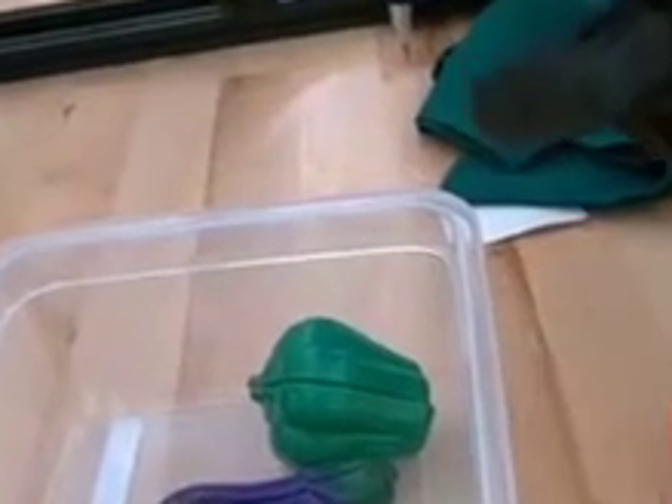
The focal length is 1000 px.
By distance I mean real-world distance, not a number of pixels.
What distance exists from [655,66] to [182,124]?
0.33 m

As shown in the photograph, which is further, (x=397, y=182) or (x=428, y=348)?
(x=397, y=182)

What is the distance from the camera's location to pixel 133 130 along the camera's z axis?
1.841ft

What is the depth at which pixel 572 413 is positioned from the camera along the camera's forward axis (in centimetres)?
33.3

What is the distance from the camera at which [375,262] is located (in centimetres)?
33.3

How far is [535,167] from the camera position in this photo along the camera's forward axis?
1.489 feet

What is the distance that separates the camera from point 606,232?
41.6 centimetres

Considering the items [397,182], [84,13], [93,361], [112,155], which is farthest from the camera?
[84,13]

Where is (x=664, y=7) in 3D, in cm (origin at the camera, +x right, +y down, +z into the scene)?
(8.9, -6.5, 27.9)

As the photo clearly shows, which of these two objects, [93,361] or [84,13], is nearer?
[93,361]

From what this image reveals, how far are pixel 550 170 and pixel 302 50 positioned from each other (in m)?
0.21

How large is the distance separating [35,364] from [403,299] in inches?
5.26

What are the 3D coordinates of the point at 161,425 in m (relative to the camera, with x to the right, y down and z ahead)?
(-0.063, 0.063, 0.357)

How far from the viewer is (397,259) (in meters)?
0.33

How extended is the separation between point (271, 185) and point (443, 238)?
0.582 ft

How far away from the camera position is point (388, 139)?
1.668 feet

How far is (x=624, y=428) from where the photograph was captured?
1.062 ft

